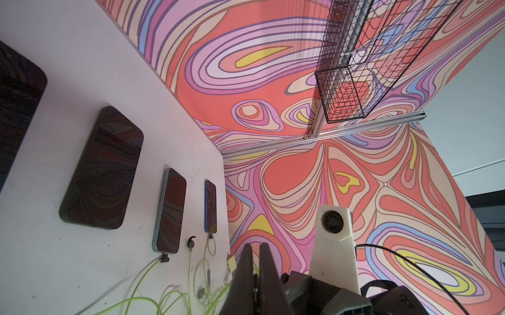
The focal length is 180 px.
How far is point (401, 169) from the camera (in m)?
0.75
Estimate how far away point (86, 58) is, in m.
0.23
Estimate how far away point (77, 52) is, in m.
0.22
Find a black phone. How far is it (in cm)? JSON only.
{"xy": [95, 200], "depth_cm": 20.4}
